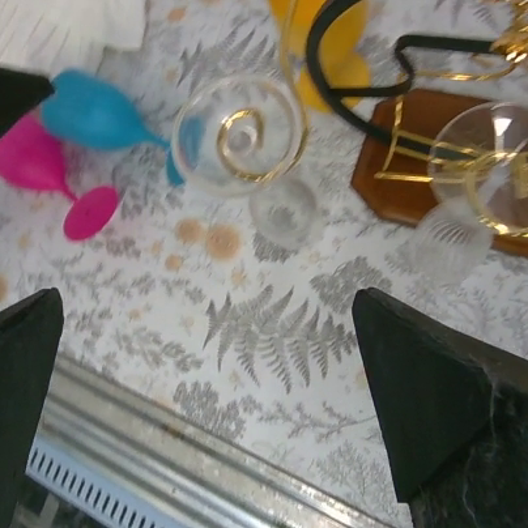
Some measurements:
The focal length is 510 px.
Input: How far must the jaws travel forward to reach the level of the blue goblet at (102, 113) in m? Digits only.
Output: 0.366
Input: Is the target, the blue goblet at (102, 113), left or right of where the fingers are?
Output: left
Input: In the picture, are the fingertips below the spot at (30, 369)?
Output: no
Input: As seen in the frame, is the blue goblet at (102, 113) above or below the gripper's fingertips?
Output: above
